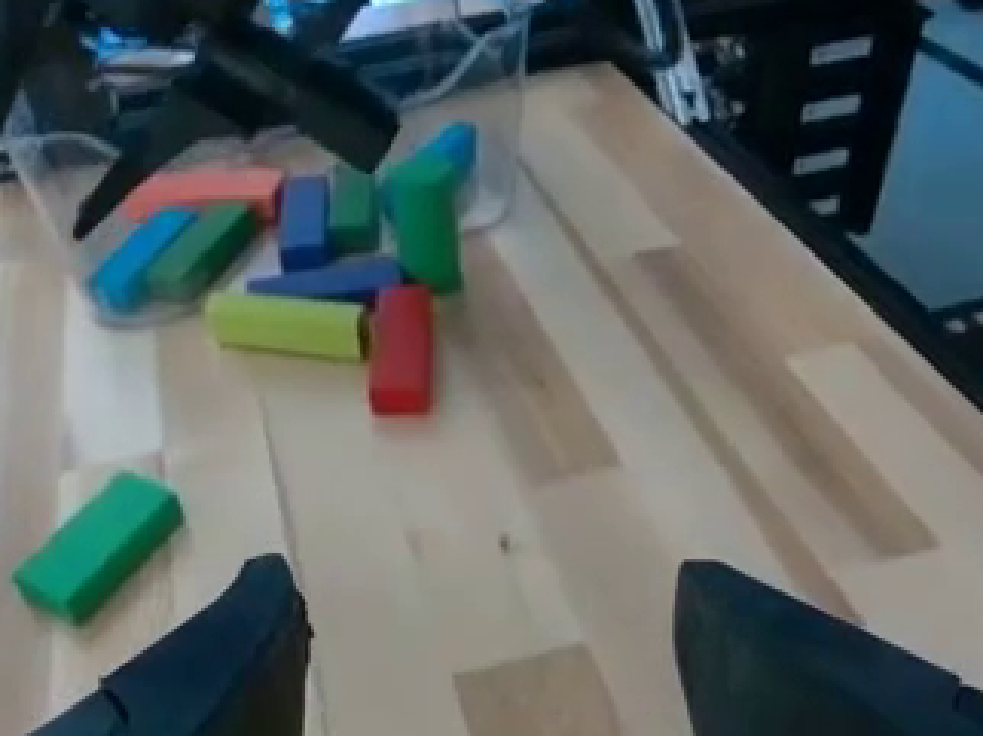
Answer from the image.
Need the left-right offset of the yellow-green bar at (291, 325) wrt the fingertips. Give it in cm. No need to be exact.

6 to the left

Determine if the end effector, advanced 80 cm along its pointing direction, would still be short of the yellow-green bar at (291, 325). Return a boolean.

False

